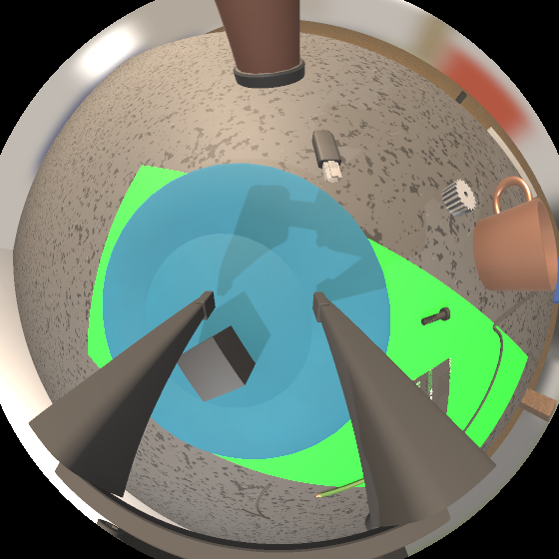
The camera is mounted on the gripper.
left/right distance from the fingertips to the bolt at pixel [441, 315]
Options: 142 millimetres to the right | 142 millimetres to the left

142 millimetres to the right

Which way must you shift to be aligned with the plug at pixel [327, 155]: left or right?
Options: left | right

right

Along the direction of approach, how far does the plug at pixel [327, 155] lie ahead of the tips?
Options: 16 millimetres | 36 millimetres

36 millimetres

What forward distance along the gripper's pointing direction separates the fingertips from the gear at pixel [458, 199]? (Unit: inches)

0.5 inches

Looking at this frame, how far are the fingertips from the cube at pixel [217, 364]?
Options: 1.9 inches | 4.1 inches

1.9 inches

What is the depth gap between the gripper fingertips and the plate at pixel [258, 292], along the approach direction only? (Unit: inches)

0.4 inches

